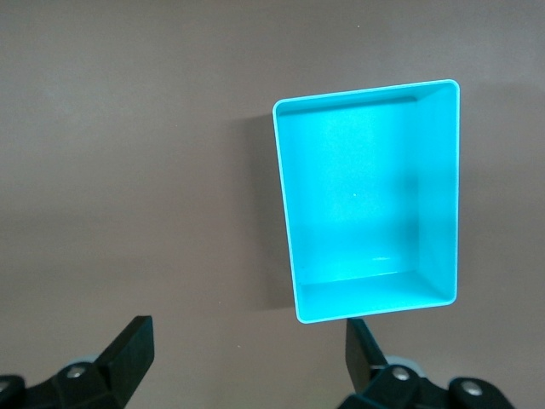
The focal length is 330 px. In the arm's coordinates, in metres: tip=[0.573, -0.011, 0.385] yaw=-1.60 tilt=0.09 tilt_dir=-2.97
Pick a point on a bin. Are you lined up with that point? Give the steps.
Bin: at (438, 187)
Where the gripper would land: (261, 194)
Offset right in the image ~ 0.266 m
Offset up in the image ~ 0.016 m
Image right, in the arm's axes = (cos(yaw), sin(yaw)) = (cos(-1.60), sin(-1.60)) = (-0.029, -1.000)
Image up, in the arm's axes = (-sin(yaw), cos(yaw)) = (1.000, -0.029)
Move = offset right * image right + offset up * image up = 0.266 * (-0.029, -1.000) + 0.016 * (1.000, -0.029) = (0.008, -0.266) m
Target = tip + move = (0.573, -0.011) + (0.008, -0.266) = (0.581, -0.277) m
Length of the move = sqrt(0.008**2 + (-0.266)**2) = 0.266 m
Lined up (within 0.02 m)? 0.266 >= 0.02, so no
